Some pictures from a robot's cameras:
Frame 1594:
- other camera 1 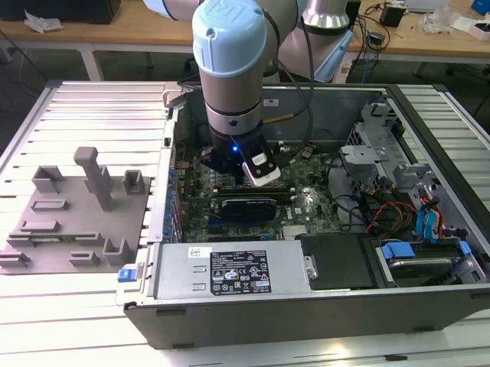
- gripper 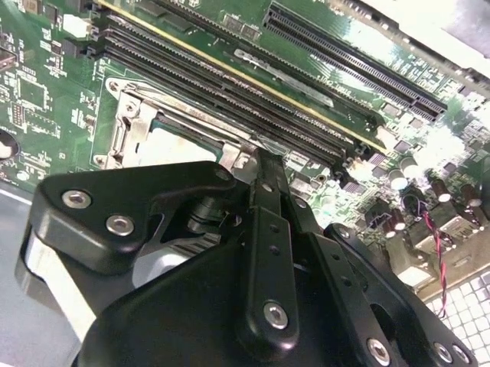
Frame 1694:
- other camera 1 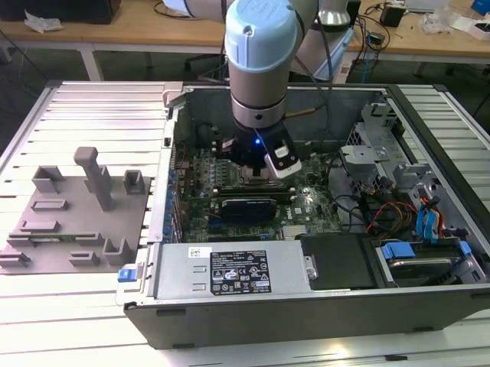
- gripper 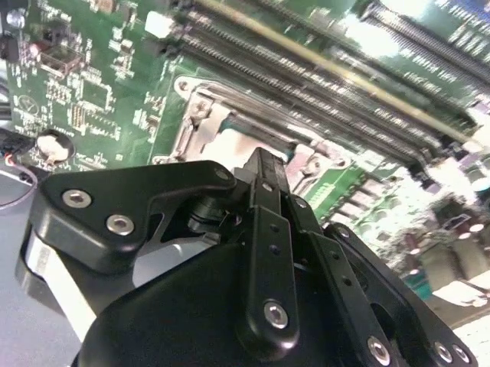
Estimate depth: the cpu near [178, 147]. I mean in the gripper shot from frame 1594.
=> 173 mm.
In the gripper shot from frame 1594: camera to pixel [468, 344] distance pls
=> 146 mm.
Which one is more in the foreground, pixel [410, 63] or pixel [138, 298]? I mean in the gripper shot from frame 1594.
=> Pixel [138, 298].
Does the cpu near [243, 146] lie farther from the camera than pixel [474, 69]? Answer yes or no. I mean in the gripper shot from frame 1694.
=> Yes.
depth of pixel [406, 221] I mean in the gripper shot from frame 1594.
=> 188 mm.
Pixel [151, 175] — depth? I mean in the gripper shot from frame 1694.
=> 93 mm.
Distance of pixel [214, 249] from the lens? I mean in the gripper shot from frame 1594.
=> 83 mm.
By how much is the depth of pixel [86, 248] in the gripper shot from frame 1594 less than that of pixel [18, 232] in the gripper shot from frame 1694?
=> 127 mm.
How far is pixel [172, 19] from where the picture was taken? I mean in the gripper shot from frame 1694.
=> 125 mm.
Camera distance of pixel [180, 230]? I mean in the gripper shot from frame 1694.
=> 107 mm.
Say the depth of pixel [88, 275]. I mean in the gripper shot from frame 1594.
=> 67 mm.
